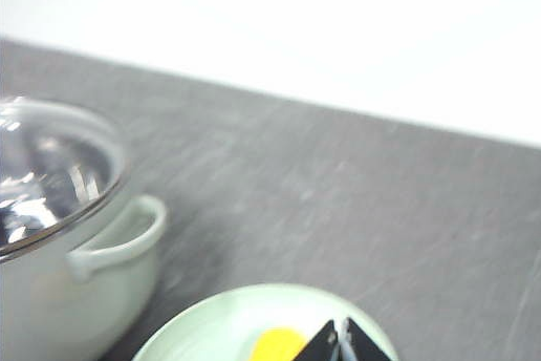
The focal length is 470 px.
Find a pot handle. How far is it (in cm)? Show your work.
Position in the image: (86, 259)
Endpoints: (75, 278), (164, 206)
Apparent size = √((164 − 75)² + (278 − 206)²) = 114 px
Real size ≈ 7.4 cm
Depth = focal length × real size / apparent size = 470 × 7.4 / 114 = 30.5 cm
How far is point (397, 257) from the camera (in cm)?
50.7
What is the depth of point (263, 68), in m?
0.808
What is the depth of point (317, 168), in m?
0.644
